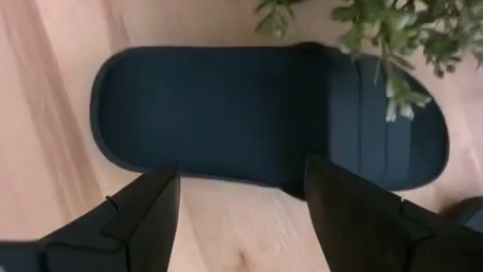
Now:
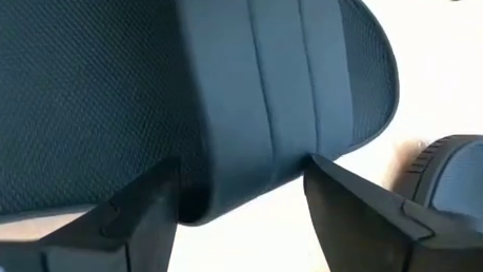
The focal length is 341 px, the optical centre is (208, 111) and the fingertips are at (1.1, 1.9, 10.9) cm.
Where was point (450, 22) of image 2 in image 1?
out of view
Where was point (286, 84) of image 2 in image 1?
[368, 143]
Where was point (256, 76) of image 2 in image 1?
[354, 136]
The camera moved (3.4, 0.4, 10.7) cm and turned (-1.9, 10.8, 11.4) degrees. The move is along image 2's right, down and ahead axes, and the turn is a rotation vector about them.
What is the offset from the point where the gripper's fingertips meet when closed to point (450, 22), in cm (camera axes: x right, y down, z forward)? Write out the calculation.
Match in image 1: out of view, so can't triangulate
Estimated depth ≈ 23.2 cm
Right of the camera ≈ 16.7 cm
Down from the camera ≈ -6.1 cm
From the fingertips = (right, down, depth) − fingertips = (16.7, -6.1, 23.2) − (1.1, 1.9, 10.9) = (15.6, -8.0, 12.3) cm
Would closing now pinch that exact spot? no
